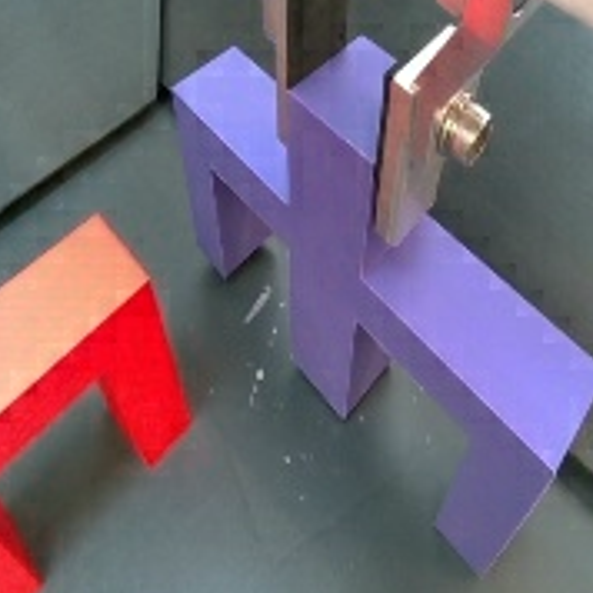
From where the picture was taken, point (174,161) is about 28.7 cm away.
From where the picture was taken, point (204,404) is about 21.5 cm away.
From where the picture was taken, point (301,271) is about 18.6 cm away.
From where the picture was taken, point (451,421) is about 20.7 cm away.
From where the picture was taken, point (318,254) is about 17.2 cm away.
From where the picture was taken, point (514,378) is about 14.3 cm away.
